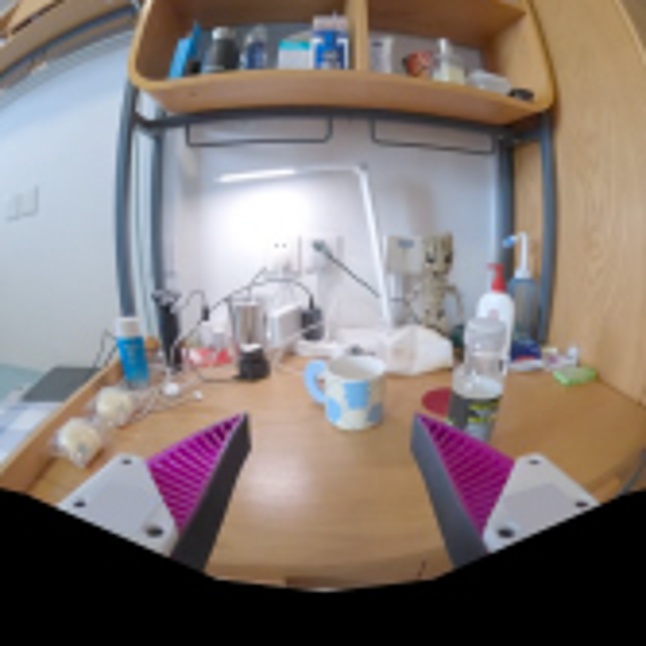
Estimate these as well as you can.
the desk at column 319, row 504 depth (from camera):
12.4 in
